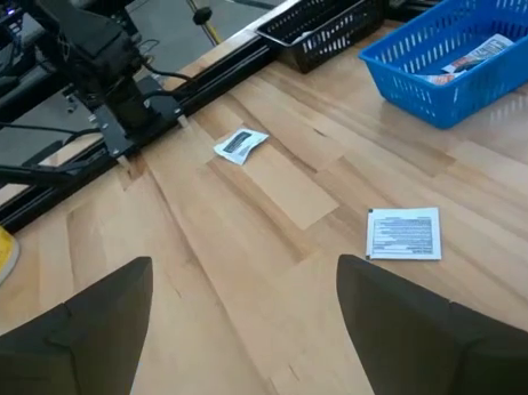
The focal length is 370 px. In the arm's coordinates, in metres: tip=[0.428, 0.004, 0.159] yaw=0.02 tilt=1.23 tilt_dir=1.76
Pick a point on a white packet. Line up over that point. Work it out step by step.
White packet: at (234, 147)
Where the gripper would land: below the picture
Gap right in the picture: about -0.056 m
Gap up in the picture: about 0.317 m
Picture right, in the arm's axes = (cos(yaw), sin(yaw)) = (cos(0.02), sin(0.02)) = (1.000, 0.020)
Picture up, in the arm's axes = (-sin(yaw), cos(yaw)) = (-0.020, 1.000)
Move = gap right * picture right + gap up * picture up = -0.056 * (1.000, 0.020) + 0.317 * (-0.020, 1.000) = (-0.062, 0.316) m
New position = tip + move = (0.428, 0.004) + (-0.062, 0.316) = (0.366, 0.320) m
Length of the move = sqrt((-0.062)^2 + 0.316^2) = 0.322 m
Lined up before moving (within 0.02 m)? 0.322 >= 0.02, so no
